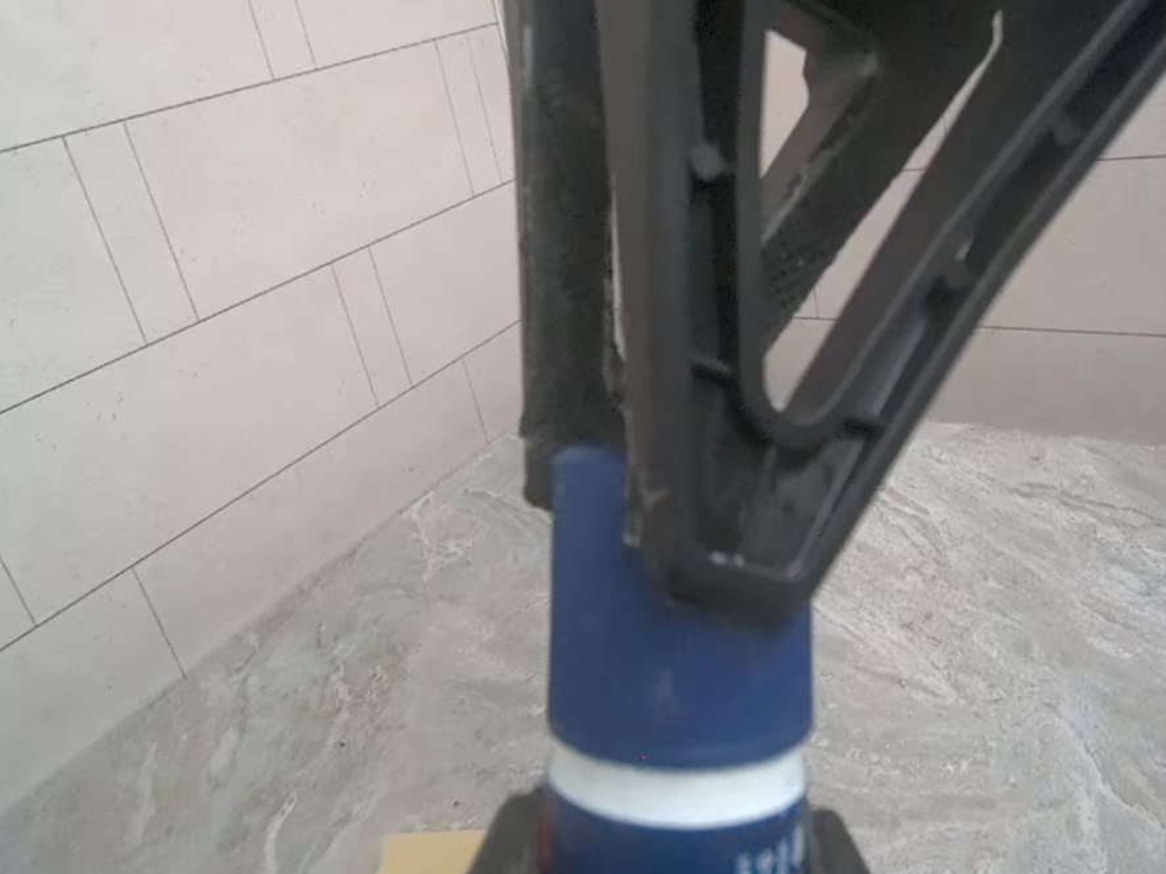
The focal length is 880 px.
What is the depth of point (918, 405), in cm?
7.9
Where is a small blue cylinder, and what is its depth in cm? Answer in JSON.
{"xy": [673, 688], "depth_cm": 7.6}
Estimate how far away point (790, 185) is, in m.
0.11
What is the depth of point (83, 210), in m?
0.56
